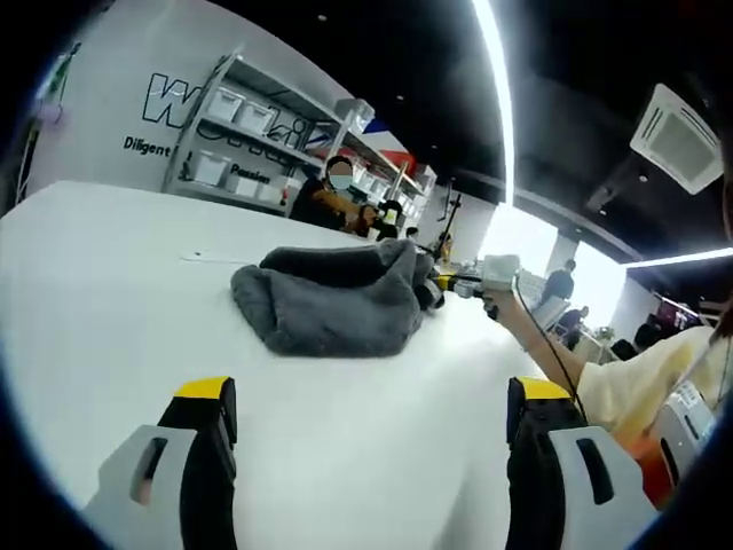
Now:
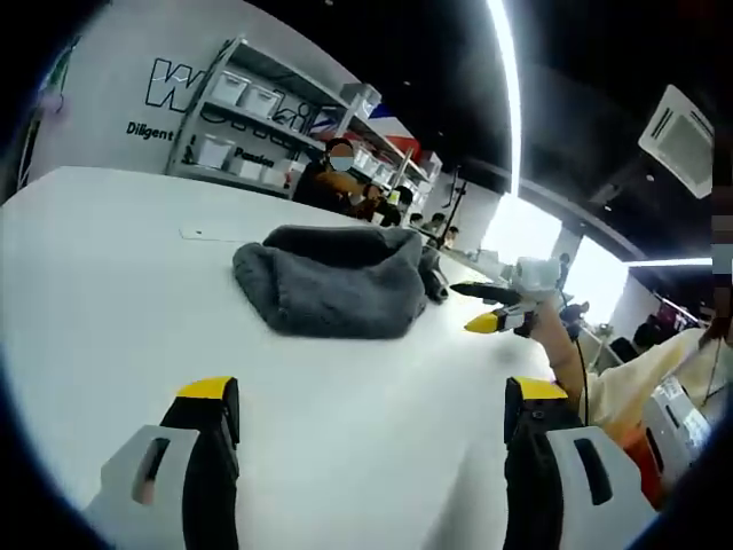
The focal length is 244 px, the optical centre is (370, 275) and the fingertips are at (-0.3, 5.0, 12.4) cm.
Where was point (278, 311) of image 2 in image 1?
[276, 333]
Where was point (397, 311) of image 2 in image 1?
[393, 330]
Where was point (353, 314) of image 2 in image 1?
[349, 335]
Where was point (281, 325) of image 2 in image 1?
[279, 347]
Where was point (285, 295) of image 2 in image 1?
[283, 318]
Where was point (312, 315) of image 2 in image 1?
[309, 337]
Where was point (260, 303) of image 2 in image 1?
[258, 325]
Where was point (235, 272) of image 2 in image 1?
[233, 294]
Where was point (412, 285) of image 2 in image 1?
[407, 303]
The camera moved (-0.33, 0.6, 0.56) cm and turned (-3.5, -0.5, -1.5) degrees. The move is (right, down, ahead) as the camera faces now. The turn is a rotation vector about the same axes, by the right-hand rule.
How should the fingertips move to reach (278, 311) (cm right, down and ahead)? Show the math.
In image 1: (276, 333)
Lens distortion: small
With the camera's turn undone = (276, 333) rotated by (3.5, 0.5, 1.5) degrees = (278, 315)
Disparity in y = 315 - 311 = 4 px, too small to triangulate
Depth ≈ 19.2 cm
Right of the camera ≈ -7.7 cm
Down from the camera ≈ 3.0 cm
Offset = (right, down, depth) - fingertips = (-7.7, 3.0, 19.2) - (-0.3, 5.0, 12.4) = (-7.4, -2.0, 6.8) cm
Would closing now pinch that exact spot? no
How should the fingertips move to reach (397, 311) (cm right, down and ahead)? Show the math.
In image 1: (393, 330)
Lens distortion: small
With the camera's turn undone = (393, 330) rotated by (3.5, 0.5, 1.5) degrees = (394, 315)
Disparity in y = 315 - 311 = 4 px, too small to triangulate
Depth ≈ 28.3 cm
Right of the camera = (x - centre x) × depth / focal length = (397 - 370) × 28.3 / 244 = 3.1 cm
Down from the camera = (y - centre y) × depth / focal length = (311 - 275) × 28.3 / 244 = 4.2 cm
Offset = (right, down, depth) - fingertips = (3.1, 4.2, 28.3) - (-0.3, 5.0, 12.4) = (3.4, -0.8, 15.9) cm
Would closing now pinch that exact spot? no
